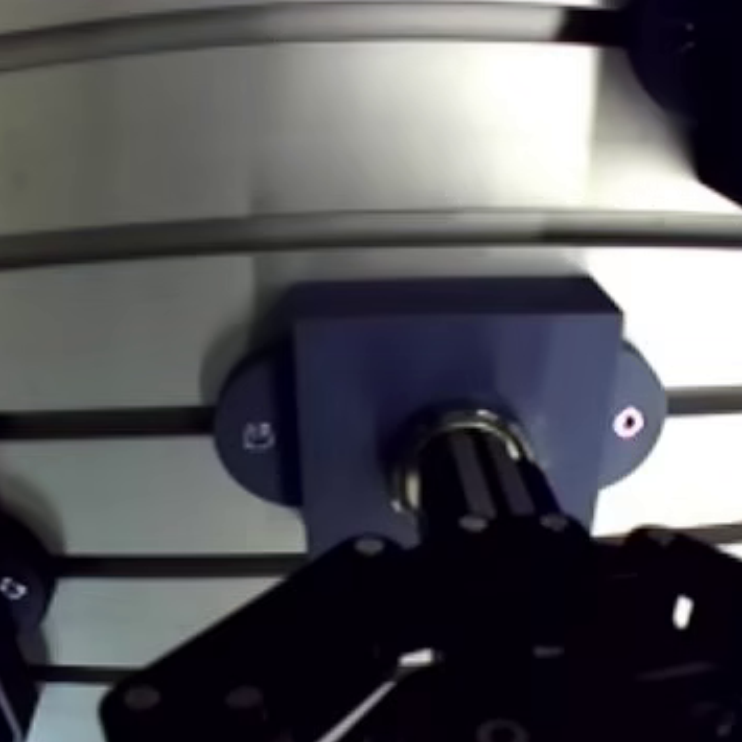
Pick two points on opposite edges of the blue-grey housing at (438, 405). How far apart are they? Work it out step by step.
Physical size ≈ 11.7 cm
Edges: (213, 428), (658, 384)
Size in the image = √((658 − 213)² + (428 − 384)²) = 447 px
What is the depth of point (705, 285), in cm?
19.5
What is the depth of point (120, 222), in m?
0.185
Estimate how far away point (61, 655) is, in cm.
25.3
